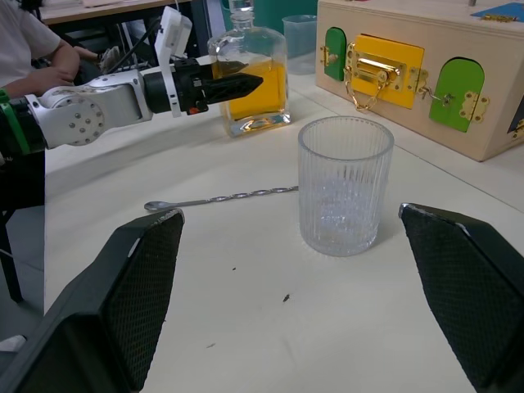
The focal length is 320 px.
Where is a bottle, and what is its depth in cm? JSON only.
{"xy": [248, 49], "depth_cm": 38.7}
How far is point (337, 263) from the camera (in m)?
0.262
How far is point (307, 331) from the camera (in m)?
0.218
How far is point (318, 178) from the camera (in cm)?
23.3
